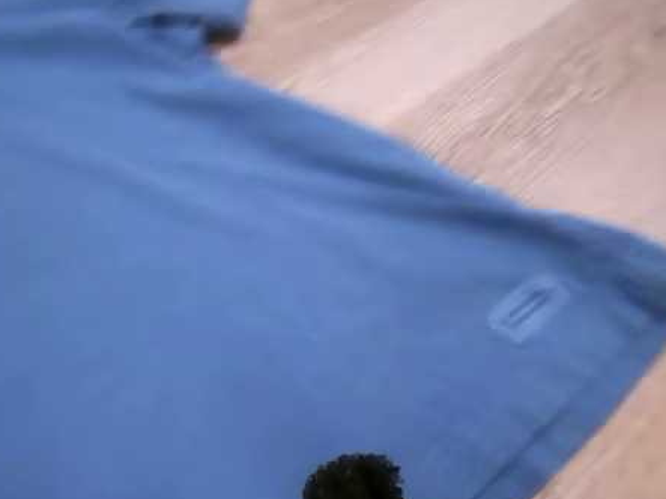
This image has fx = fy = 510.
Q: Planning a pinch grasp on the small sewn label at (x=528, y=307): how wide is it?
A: 1.9 cm
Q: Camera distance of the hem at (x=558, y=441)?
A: 19.9 cm
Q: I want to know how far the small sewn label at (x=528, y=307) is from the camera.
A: 21.9 cm
